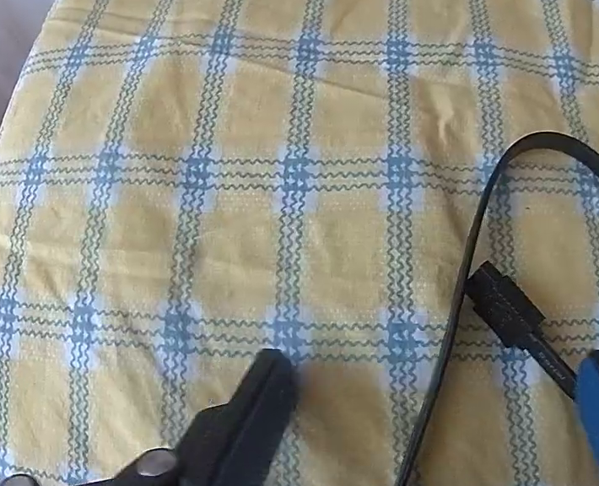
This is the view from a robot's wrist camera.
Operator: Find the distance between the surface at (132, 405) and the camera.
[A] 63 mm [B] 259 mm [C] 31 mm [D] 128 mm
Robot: [D] 128 mm
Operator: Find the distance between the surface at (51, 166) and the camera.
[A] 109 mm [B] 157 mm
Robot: [B] 157 mm
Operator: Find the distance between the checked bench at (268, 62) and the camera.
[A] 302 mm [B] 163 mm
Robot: [B] 163 mm
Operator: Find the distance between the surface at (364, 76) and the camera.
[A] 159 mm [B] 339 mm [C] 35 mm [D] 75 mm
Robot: [A] 159 mm
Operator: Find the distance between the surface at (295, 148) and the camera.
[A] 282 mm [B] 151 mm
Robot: [B] 151 mm
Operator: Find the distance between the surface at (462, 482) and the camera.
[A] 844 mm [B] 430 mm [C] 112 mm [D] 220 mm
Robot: [C] 112 mm
